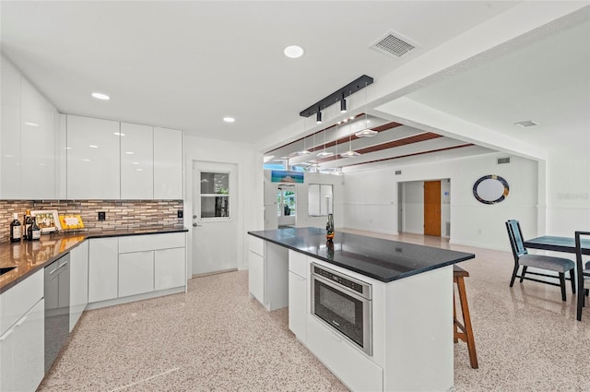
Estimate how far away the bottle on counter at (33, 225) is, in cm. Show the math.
Edges: (31, 214), (32, 240)
Real size ~ 27.6 cm
Apparent size = sqrt((32 - 31)**2 + (240 - 214)**2) = 26 px
Focal length ~ 260 px
Distance = focal length * real size / apparent size = 260 * 27.6 / 26 = 276.0 cm
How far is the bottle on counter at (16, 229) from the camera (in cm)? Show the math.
Edges: (15, 212), (15, 242)
Real size ~ 29.8 cm
Apparent size = 242 - 212 = 30 px
Distance = focal length * real size / apparent size = 260 * 29.8 / 30 = 258.3 cm
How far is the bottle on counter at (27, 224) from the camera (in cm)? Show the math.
Edges: (28, 209), (26, 239)
Real size ~ 33.3 cm
Apparent size = sqrt((28 - 26)**2 + (239 - 209)**2) = 30 px
Distance = focal length * real size / apparent size = 260 * 33.3 / 30 = 288.6 cm
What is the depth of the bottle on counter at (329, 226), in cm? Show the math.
Edges: (329, 213), (330, 241)
Real size ~ 30.2 cm
Apparent size = sqrt((330 - 329)**2 + (241 - 213)**2) = 28 px
Distance = focal length * real size / apparent size = 260 * 30.2 / 28 = 280.4 cm
